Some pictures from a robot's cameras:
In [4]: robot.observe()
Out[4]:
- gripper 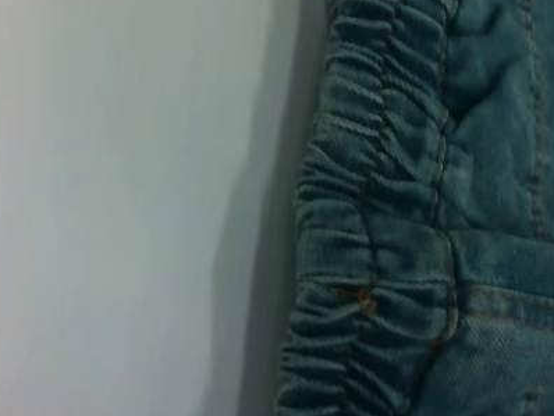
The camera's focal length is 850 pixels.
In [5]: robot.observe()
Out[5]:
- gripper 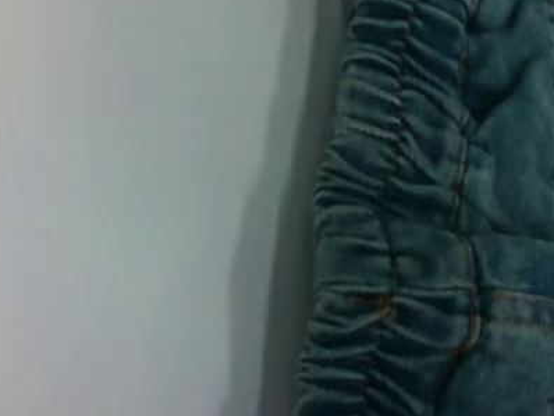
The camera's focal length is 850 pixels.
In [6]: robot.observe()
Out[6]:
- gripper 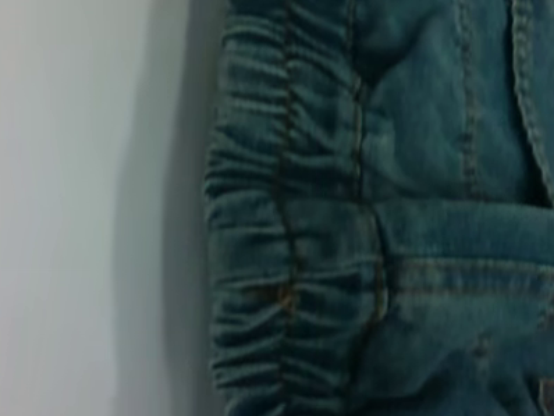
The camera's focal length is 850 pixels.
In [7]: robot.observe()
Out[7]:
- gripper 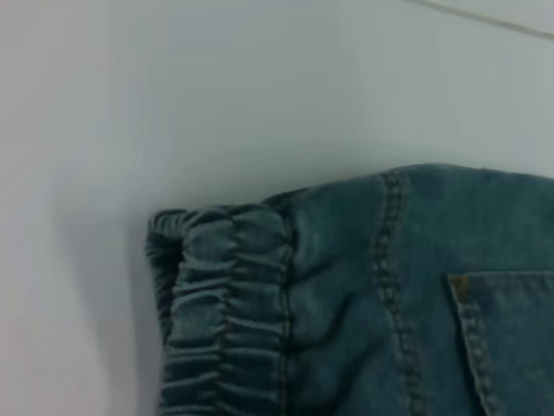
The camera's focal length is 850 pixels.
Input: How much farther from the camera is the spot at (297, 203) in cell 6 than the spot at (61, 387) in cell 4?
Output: 1.4 inches
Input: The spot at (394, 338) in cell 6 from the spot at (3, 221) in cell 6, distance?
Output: approximately 4.5 inches
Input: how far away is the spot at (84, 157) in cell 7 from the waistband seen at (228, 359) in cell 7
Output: approximately 3.4 inches
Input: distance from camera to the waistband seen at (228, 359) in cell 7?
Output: approximately 11.0 inches
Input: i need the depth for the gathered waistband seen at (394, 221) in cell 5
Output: approximately 9.8 inches
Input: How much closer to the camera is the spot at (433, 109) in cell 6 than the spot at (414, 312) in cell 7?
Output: 2.0 inches
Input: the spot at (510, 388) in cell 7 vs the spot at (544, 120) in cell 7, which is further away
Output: the spot at (544, 120) in cell 7
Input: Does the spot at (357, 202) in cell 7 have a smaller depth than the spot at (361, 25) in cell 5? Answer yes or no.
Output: no
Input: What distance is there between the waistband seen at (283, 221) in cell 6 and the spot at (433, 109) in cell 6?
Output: approximately 3.0 inches
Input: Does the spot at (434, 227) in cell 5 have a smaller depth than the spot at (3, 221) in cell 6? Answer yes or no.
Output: no
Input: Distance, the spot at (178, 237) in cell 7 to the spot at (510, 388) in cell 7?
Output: approximately 6.0 inches
